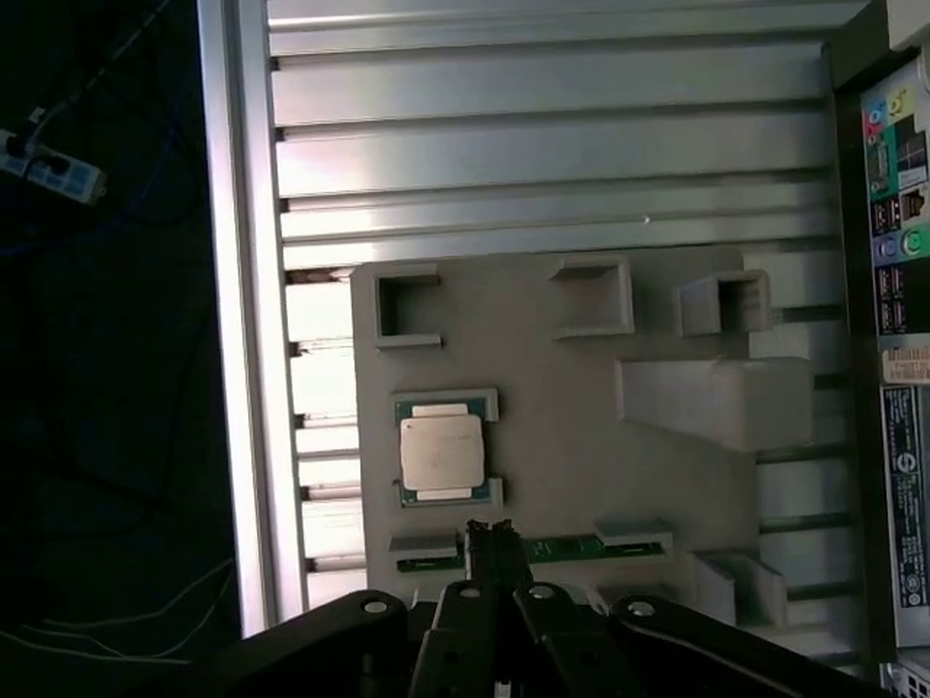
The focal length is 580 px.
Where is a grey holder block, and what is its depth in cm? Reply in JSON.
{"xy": [747, 406], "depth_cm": 17.6}
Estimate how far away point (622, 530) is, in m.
0.30
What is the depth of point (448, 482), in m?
0.30
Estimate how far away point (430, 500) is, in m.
0.30
